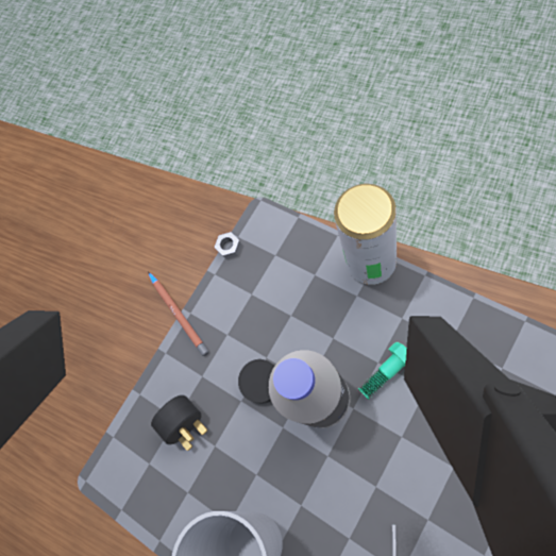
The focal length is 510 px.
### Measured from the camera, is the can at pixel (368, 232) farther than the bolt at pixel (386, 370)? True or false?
False.

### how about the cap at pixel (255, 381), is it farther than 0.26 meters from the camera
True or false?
True.

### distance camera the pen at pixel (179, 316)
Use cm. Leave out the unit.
57.6

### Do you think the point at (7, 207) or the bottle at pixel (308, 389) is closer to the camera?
bottle at pixel (308, 389)

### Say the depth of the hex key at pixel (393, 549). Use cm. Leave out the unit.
46.1

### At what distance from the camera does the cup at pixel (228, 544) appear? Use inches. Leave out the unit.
19.3

